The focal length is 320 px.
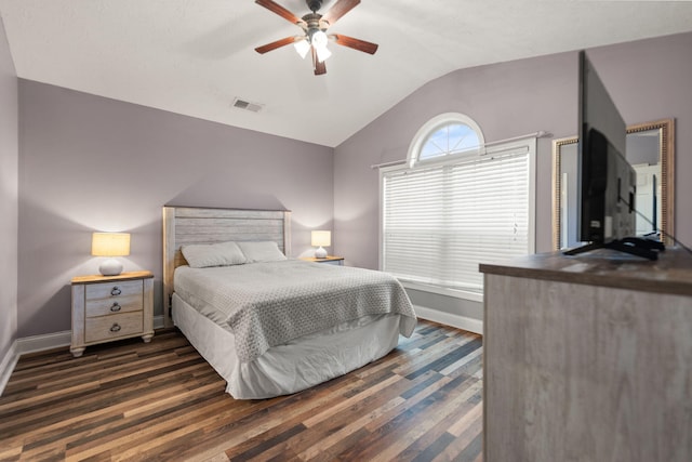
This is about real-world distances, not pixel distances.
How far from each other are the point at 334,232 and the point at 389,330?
2.50m

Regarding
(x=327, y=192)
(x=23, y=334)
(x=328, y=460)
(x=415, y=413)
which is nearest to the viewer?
(x=328, y=460)

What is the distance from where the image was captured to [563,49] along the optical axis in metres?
2.77

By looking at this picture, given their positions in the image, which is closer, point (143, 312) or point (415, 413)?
point (415, 413)

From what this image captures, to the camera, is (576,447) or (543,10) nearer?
(576,447)

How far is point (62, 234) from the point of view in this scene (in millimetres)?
3041

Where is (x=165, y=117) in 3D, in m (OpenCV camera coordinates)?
(-2.02, -1.28, 3.61)

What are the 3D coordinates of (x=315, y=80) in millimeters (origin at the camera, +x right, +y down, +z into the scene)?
(-336, -1639, 3502)

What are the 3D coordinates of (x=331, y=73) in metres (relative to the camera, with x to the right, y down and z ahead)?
(-0.15, -1.67, 3.40)

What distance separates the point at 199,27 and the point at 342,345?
276 cm

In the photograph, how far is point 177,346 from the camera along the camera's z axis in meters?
3.04

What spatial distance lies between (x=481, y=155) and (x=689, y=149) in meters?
1.50

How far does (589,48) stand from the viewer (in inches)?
106

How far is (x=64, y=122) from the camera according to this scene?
3.06m

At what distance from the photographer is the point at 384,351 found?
2.81m

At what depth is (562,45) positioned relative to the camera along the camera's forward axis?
2719 mm

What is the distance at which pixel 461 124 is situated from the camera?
12.0 feet

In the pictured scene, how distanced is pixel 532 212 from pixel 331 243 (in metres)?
2.91

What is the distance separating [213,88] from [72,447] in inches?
123

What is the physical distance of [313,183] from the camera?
4902 millimetres

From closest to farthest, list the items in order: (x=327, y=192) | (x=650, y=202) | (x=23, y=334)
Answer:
1. (x=650, y=202)
2. (x=23, y=334)
3. (x=327, y=192)

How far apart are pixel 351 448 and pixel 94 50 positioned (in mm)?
3537
